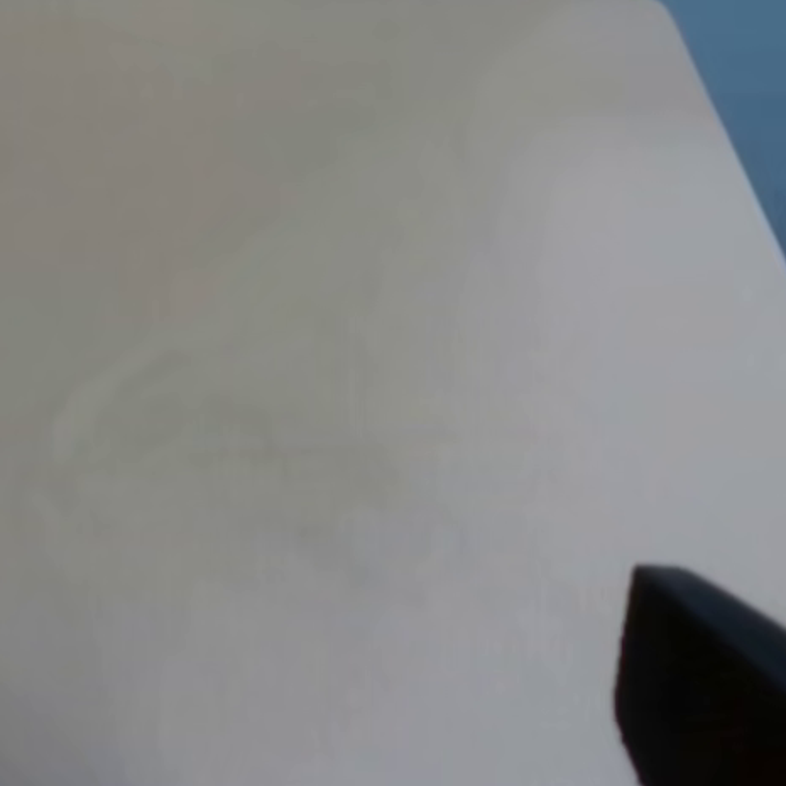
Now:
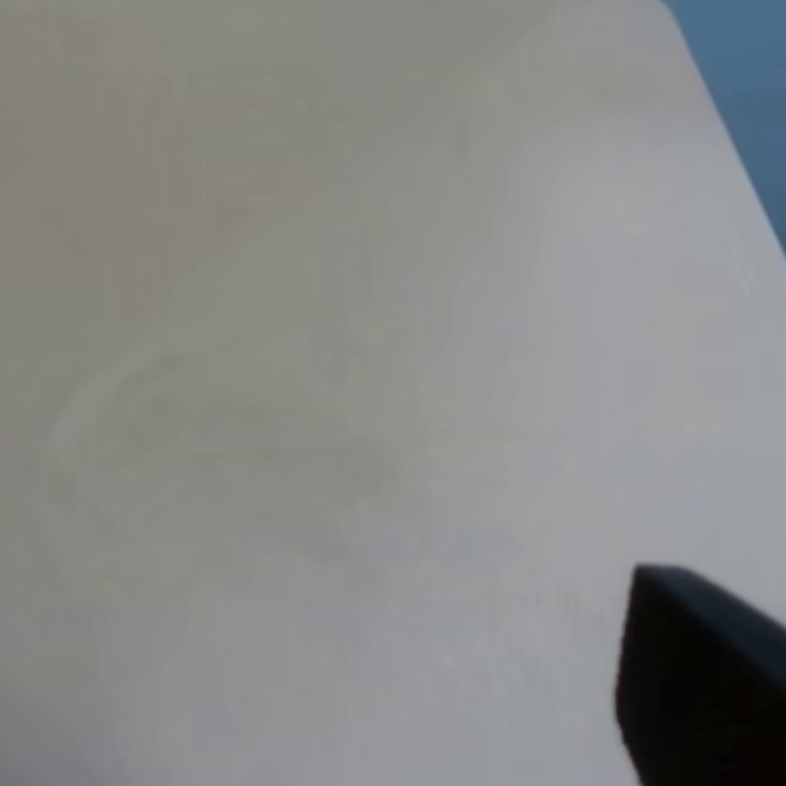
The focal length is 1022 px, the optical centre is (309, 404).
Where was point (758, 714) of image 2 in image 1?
on the gripper
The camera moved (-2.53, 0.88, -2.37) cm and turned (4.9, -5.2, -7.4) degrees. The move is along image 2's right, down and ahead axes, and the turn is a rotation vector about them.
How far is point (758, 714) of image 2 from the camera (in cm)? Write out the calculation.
Match in image 1: it moves with the camera, so can't triangulate
Depth: about 8.7 cm
